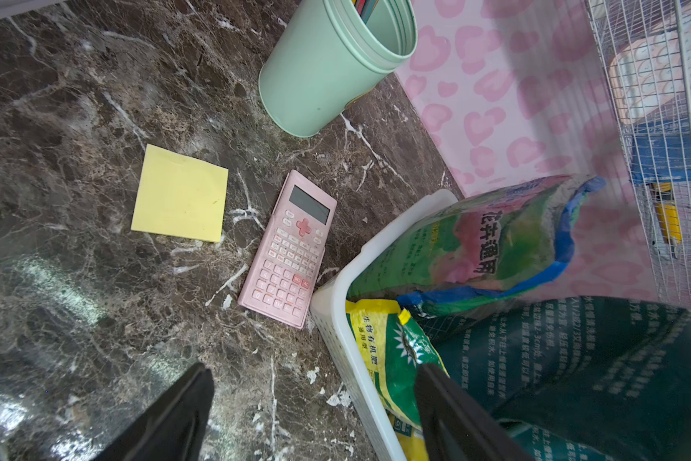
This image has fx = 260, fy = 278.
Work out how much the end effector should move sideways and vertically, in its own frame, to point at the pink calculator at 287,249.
To line the gripper up with the pink calculator at 287,249 in its own frame, it should move 1.2 in to the left and 2.5 in down.
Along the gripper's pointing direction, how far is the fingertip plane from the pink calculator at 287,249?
In the pointing direction, the distance still to close between the jaws and the pink calculator at 287,249 is 7.6 in.
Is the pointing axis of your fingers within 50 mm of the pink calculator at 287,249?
Nope
